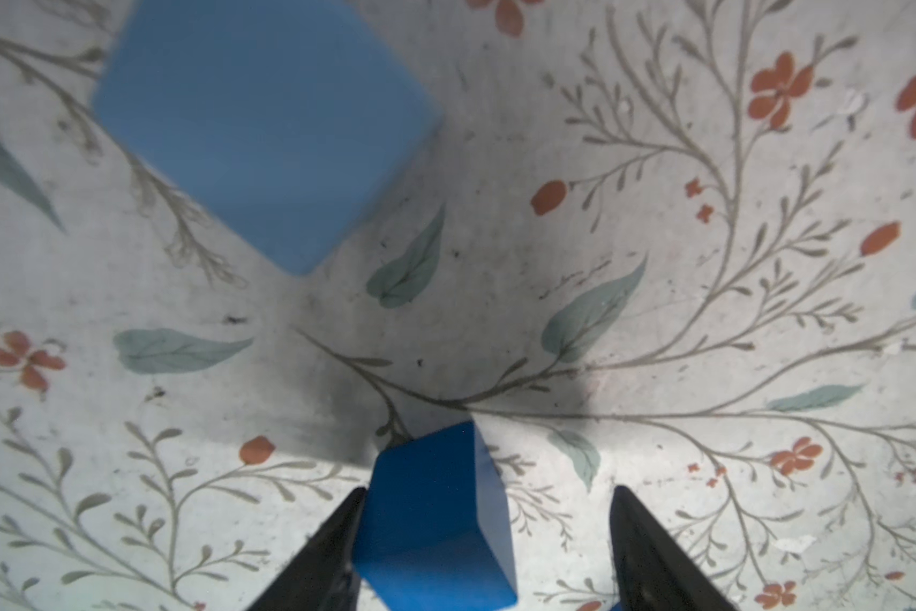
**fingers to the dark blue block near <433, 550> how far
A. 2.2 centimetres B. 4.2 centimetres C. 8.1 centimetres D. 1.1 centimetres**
A

